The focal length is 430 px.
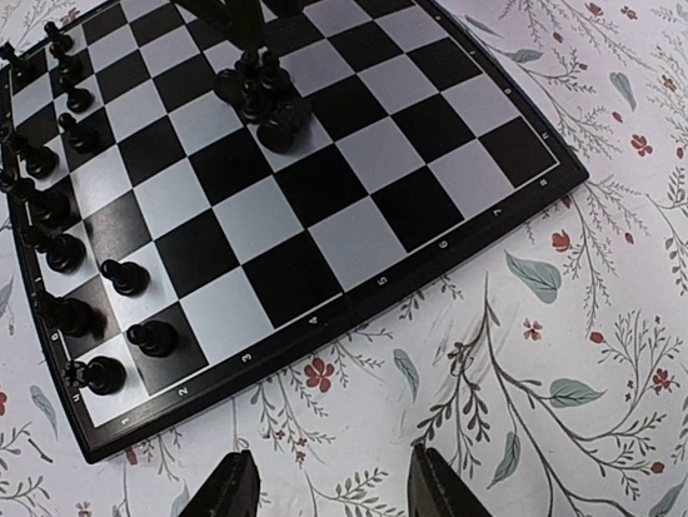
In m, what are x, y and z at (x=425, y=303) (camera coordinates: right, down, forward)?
(0.037, 0.021, 0.192)

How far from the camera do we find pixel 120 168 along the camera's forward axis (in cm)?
19.3

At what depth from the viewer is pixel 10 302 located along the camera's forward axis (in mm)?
190

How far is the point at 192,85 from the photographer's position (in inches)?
8.15

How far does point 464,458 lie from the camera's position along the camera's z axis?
0.565 ft

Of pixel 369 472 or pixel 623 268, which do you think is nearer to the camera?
pixel 369 472

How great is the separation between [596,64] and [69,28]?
1.210 ft

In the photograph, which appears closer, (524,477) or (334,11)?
(524,477)

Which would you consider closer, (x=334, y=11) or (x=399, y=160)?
(x=399, y=160)

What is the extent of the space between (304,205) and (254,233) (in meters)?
0.025

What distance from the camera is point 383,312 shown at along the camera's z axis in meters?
0.179

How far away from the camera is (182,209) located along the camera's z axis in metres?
0.187

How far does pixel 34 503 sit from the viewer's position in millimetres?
159

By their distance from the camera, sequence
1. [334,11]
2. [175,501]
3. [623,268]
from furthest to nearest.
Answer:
[334,11], [623,268], [175,501]

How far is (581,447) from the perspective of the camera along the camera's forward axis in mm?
172

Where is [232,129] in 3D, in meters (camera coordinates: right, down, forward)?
(-0.055, -0.063, 0.199)

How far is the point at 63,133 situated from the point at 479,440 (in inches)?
10.68

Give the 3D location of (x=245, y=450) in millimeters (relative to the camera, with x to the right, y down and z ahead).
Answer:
(-43, 85, 174)

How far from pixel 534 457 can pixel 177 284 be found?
182mm

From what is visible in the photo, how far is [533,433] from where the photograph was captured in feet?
0.573

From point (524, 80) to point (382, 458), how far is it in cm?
22.4

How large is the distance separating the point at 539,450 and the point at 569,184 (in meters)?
0.130

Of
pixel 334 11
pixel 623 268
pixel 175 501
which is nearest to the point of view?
pixel 175 501
